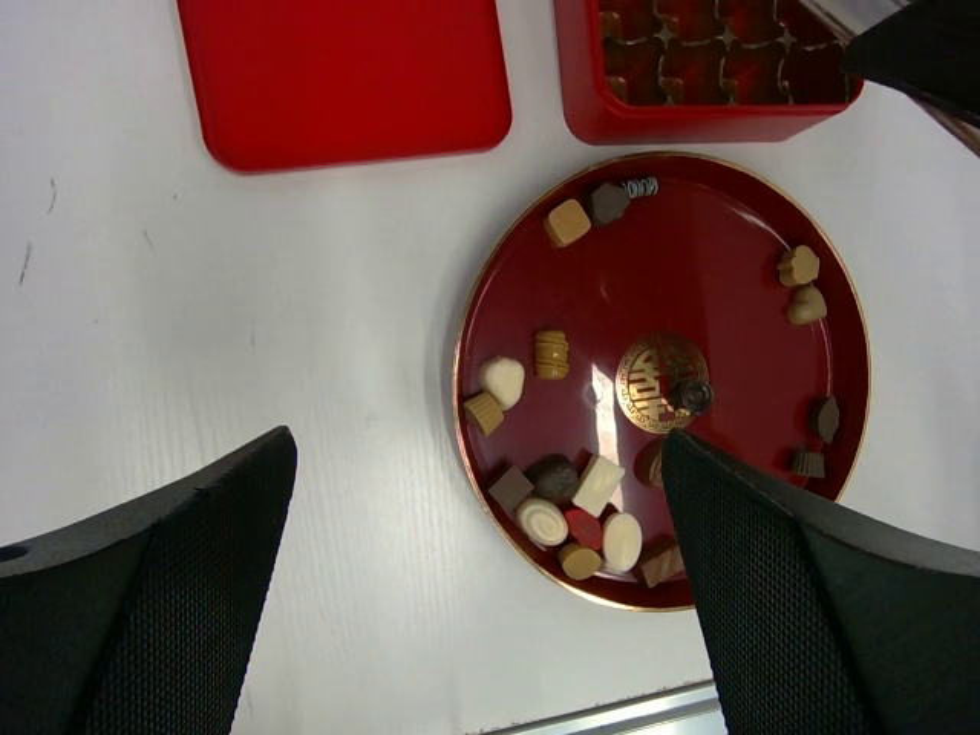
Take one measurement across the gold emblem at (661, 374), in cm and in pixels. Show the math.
Physical span ≈ 6.8 cm
Opposite edges: (641, 427), (677, 336)
Span in the image = √((677 - 641)² + (427 - 336)²) = 98 px
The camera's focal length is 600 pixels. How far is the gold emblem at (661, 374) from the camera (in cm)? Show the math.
Depth = focal length × physical span / span in the image = 600 × 6.8 / 98 = 41.6 cm
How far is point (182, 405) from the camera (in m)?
0.351
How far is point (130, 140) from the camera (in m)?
0.341
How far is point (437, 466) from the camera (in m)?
0.385
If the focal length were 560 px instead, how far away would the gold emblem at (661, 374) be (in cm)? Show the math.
Depth = focal length × physical span / span in the image = 560 × 6.8 / 98 = 38.9 cm
